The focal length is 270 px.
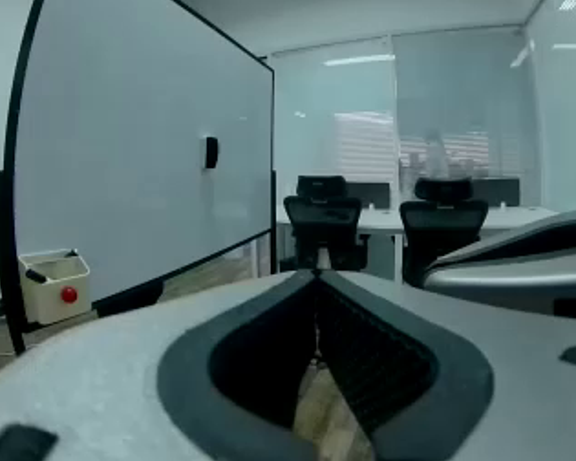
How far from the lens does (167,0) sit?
0.582 metres

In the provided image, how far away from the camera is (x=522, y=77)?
1448 millimetres

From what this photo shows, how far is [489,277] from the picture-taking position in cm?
9.9

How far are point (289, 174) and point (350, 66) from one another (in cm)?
108.5

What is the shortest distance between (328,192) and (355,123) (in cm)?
82.9

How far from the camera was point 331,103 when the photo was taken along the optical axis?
6.908 ft

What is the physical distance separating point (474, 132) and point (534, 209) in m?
0.747

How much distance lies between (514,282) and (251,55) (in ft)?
4.200

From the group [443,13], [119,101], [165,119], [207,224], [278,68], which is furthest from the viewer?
[278,68]

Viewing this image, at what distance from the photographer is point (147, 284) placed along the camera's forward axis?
29.36 inches

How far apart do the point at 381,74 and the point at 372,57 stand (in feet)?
0.556

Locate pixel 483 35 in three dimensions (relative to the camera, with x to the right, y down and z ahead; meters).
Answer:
(1.552, -1.418, 1.464)

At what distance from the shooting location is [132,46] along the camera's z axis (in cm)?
54.0

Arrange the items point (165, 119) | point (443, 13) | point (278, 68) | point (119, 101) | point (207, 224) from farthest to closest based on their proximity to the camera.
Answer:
1. point (278, 68)
2. point (443, 13)
3. point (207, 224)
4. point (165, 119)
5. point (119, 101)

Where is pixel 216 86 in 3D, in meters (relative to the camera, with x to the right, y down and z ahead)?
(-0.270, -0.500, 0.887)

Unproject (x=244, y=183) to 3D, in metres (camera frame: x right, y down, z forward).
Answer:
(-0.188, -0.191, 1.162)

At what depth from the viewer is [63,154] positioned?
0.469m

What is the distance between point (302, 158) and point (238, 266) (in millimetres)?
1421

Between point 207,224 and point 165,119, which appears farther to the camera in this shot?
point 207,224

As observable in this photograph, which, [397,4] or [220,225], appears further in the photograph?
[397,4]

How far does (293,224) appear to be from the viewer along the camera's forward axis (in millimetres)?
1849

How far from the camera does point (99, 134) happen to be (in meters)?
0.535

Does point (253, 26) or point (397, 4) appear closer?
point (397, 4)
